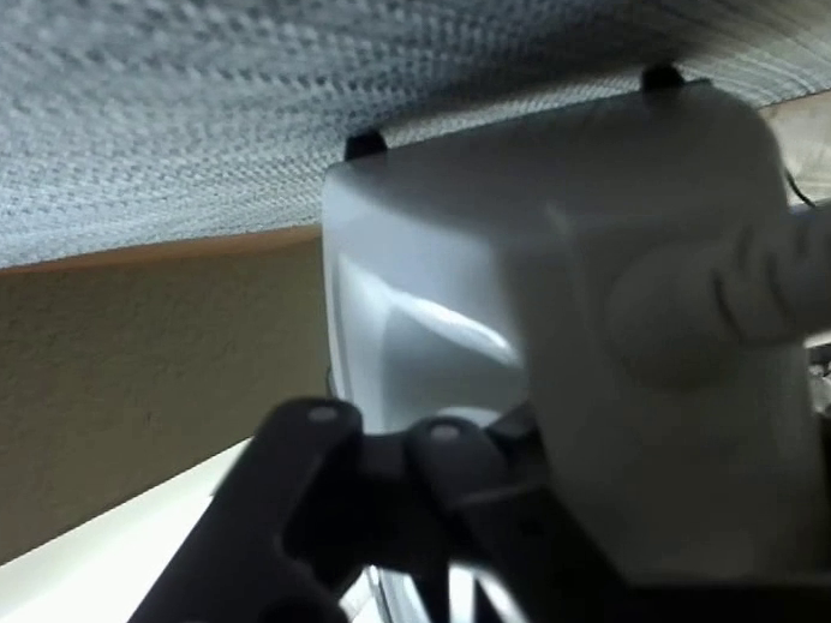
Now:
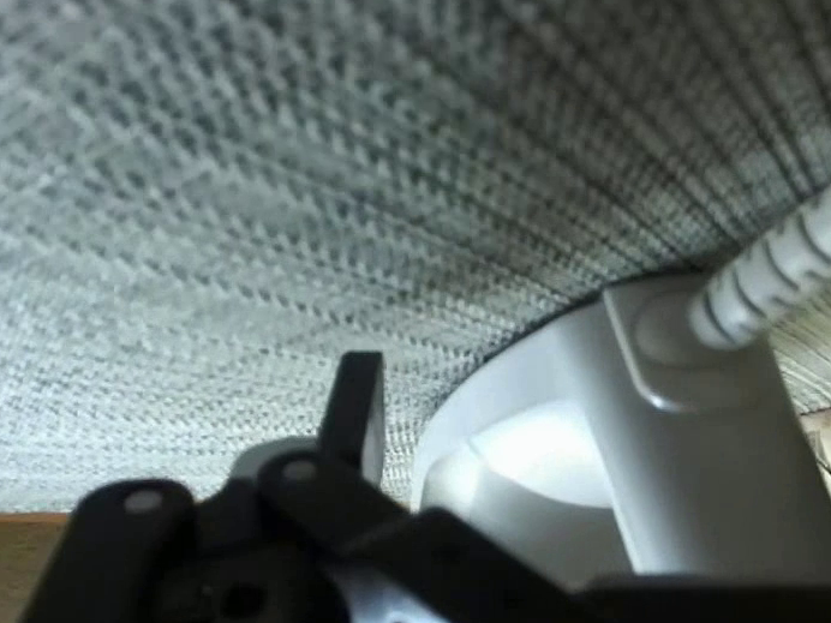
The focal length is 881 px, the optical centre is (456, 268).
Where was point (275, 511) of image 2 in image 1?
on the gripper
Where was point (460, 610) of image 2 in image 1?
on the gripper
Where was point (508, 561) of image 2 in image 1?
on the gripper
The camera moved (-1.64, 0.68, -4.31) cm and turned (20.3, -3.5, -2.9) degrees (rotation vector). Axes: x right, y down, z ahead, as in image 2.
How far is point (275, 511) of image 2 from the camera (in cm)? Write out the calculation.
In image 1: it moves with the camera, so can't triangulate
Estimated depth ≈ 10.8 cm
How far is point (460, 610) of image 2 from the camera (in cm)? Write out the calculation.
In image 1: it moves with the camera, so can't triangulate
Estimated depth ≈ 8.3 cm
